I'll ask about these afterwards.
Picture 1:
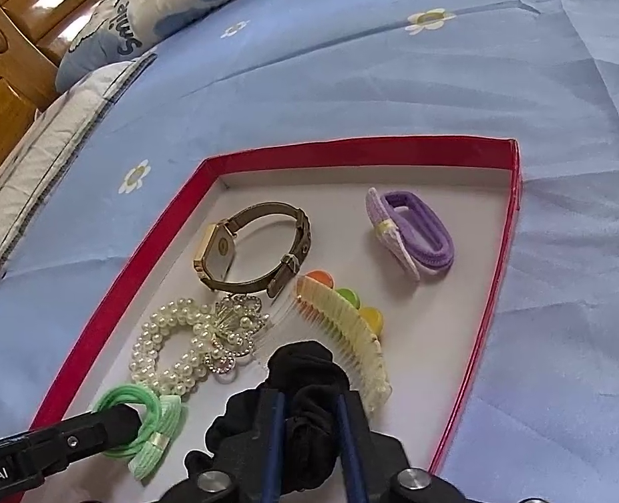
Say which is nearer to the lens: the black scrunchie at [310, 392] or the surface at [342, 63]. black scrunchie at [310, 392]
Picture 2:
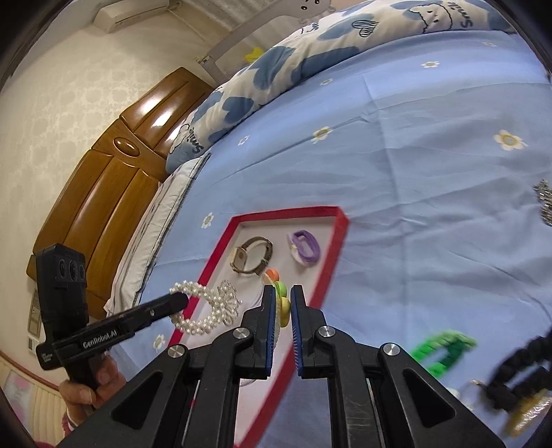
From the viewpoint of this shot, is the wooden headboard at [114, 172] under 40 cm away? No
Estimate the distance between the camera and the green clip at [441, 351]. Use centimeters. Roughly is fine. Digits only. 11
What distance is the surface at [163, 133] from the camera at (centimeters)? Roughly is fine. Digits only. 106
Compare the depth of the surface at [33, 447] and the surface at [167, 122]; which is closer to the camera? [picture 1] surface at [33, 447]
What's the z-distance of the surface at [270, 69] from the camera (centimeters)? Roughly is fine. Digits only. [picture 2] 61
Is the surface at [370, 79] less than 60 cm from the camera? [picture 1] Yes
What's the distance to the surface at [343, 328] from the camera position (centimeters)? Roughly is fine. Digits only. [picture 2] 17
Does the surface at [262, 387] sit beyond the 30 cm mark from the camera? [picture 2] No
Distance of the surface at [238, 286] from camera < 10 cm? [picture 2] No
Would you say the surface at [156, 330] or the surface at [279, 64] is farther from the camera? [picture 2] surface at [279, 64]
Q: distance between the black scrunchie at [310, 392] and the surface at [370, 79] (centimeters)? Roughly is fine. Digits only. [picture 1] 24
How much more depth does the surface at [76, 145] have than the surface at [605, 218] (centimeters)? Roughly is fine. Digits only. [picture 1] 45
